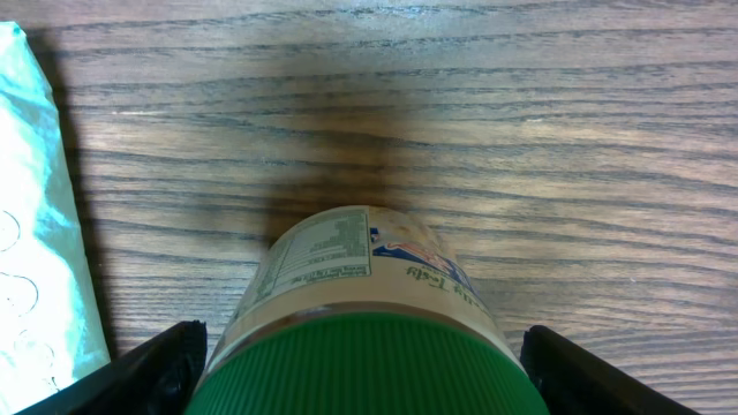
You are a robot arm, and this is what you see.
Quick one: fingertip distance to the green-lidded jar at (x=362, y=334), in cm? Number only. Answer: 4.2
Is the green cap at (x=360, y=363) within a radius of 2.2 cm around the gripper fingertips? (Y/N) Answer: N
